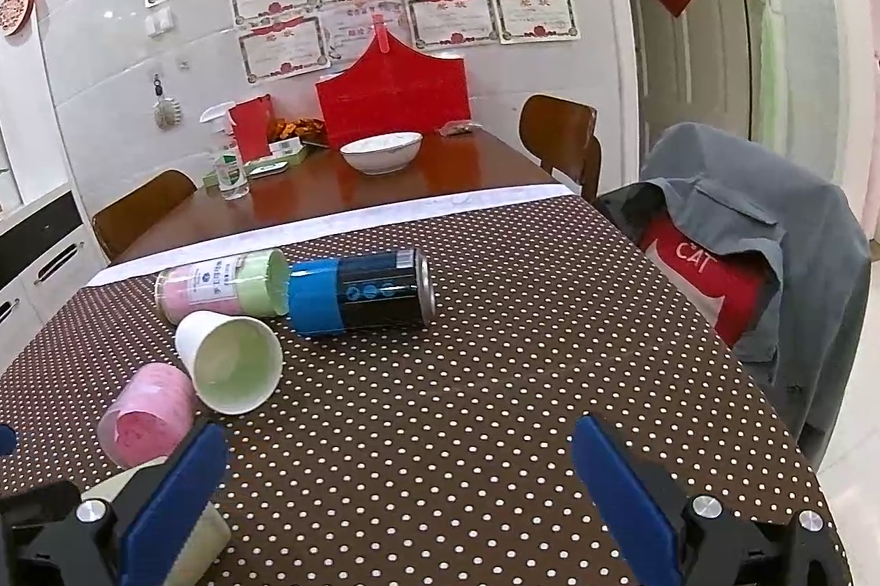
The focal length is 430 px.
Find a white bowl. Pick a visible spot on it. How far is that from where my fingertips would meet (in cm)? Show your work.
Where the fingertips would meet: pixel (402, 416), depth ≈ 12.9 cm
White bowl: pixel (379, 155), depth ≈ 79.5 cm
Forward = object depth − fingertip depth = 79.5 − 12.9 = 66.6 cm
Right of the fingertips ≈ -3.9 cm
Down from the fingertips ≈ -30.9 cm
Total distance = √(forward² + right² + down²) = √(66.6² + (-3.9)² + (-30.9)²) = 73.5 cm
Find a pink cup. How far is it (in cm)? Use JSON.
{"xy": [149, 420], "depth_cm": 23.8}
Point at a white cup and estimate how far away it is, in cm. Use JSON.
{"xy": [231, 356], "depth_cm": 31.9}
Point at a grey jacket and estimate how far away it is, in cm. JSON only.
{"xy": [728, 193], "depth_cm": 50.2}
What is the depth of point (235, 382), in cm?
31.9
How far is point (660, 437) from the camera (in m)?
0.222
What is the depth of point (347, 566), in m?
0.193
